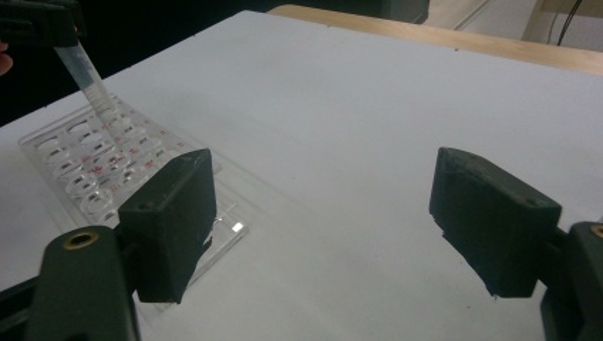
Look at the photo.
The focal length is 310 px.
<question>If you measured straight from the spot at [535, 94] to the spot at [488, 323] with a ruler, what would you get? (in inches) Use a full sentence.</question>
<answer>Taking depth into account, the spot at [535, 94] and the spot at [488, 323] are 9.9 in apart.</answer>
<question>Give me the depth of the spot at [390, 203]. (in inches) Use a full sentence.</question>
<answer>The estimated depth of the spot at [390, 203] from the camera is 9.4 in.</answer>
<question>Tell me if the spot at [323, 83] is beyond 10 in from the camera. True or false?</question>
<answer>True</answer>
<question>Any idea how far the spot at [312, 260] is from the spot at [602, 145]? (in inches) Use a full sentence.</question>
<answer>The straight-line distance between the spot at [312, 260] and the spot at [602, 145] is 10.1 in.</answer>
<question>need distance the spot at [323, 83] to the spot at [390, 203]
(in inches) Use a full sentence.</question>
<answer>The distance separating the spot at [323, 83] and the spot at [390, 203] is roughly 7.6 in.</answer>
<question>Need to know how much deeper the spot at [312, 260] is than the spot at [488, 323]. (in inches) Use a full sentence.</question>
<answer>Compared with the spot at [488, 323], the spot at [312, 260] is farther from the lens by 1.6 in.</answer>
